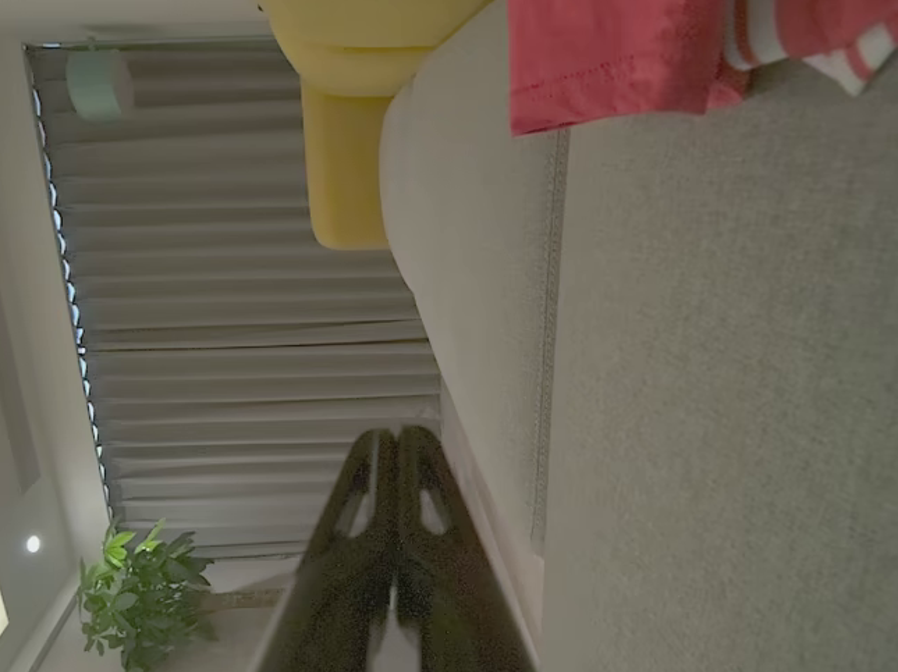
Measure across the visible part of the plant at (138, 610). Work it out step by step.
Physical span ≈ 58.8 cm
Endpoints: (82, 618), (202, 602)
Span in the image = √((202 - 82)² + (618 - 602)²) = 121 px
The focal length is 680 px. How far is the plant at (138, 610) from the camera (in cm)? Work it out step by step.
Depth = focal length · physical span / span in the image = 680 · 58.8 / 121 = 330.4 cm
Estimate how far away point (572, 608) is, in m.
0.353
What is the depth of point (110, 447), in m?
4.062
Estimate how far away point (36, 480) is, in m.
3.906
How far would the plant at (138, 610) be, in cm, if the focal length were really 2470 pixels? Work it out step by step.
Depth = focal length · physical span / span in the image = 2470 · 58.8 / 121 = 1200.3 cm
